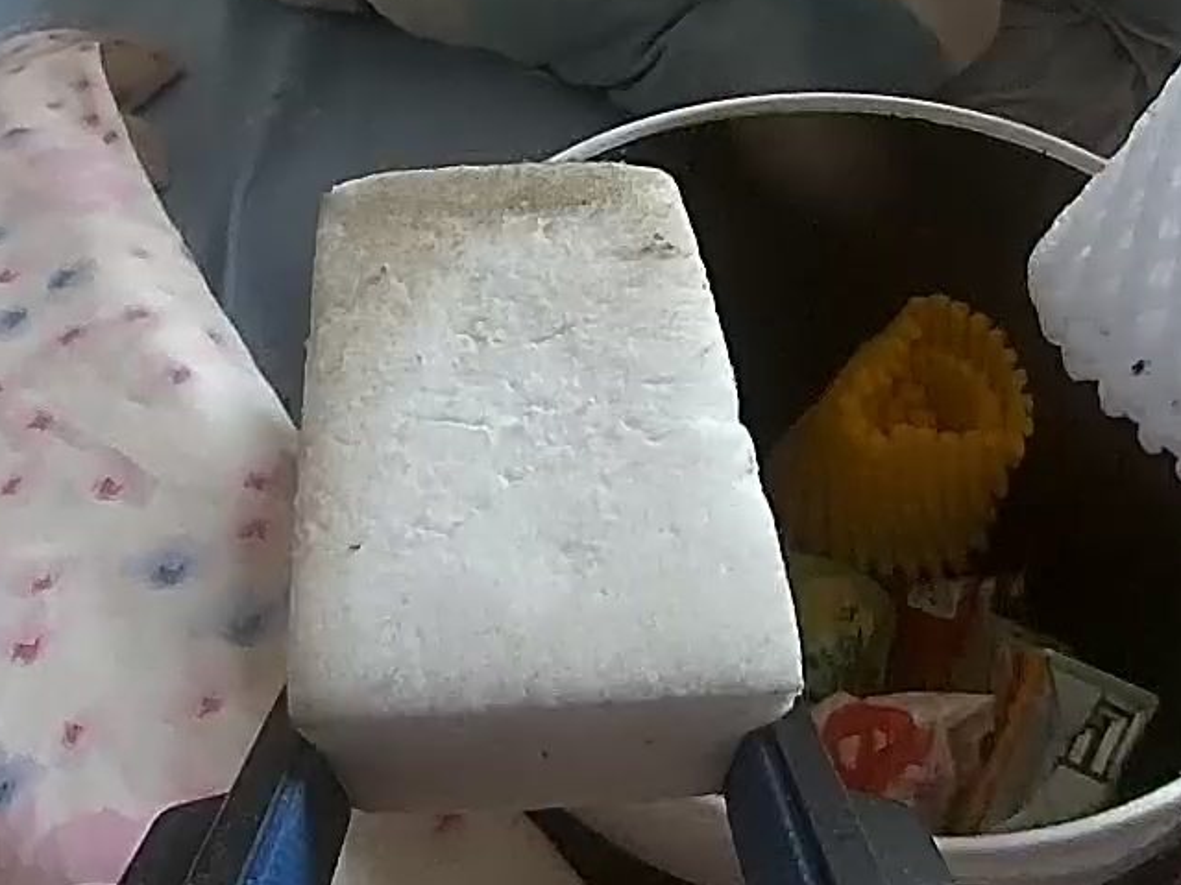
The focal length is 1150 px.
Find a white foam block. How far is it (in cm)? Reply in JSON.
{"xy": [536, 542], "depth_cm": 11.0}
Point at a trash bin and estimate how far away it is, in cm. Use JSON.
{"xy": [834, 207], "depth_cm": 29.2}
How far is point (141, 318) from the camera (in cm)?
27.8
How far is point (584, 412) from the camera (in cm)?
12.1
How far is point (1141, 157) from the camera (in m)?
0.134
